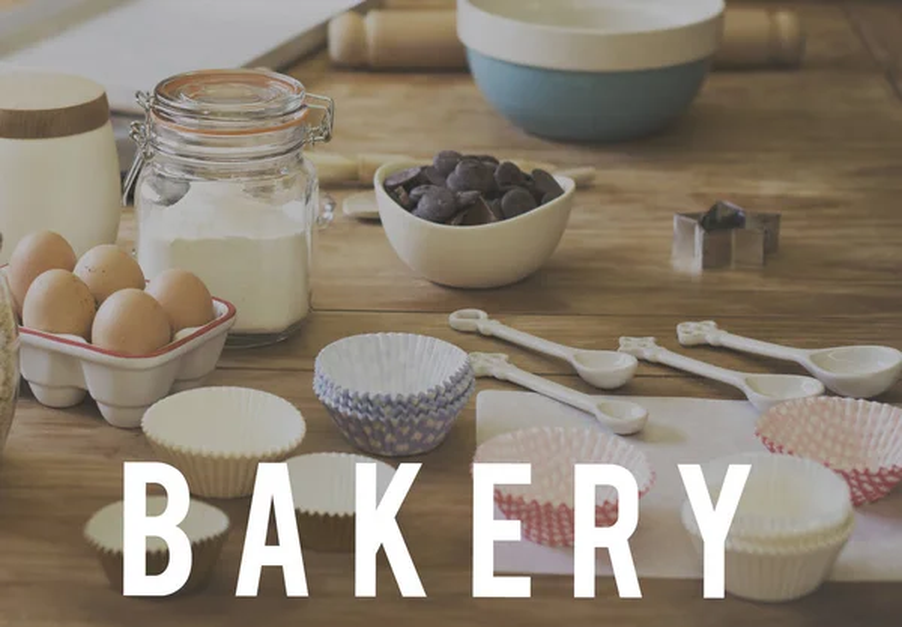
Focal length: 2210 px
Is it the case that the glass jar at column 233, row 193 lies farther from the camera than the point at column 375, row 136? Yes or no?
No.
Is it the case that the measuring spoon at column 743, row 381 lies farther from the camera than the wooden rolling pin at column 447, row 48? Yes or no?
No.
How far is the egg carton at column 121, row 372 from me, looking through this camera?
1.17 metres.
